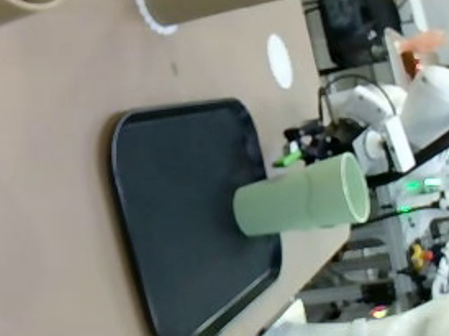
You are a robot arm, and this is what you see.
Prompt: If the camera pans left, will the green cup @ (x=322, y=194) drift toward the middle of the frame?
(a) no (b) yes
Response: (a) no

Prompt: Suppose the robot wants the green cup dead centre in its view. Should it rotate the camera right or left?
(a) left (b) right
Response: (b) right

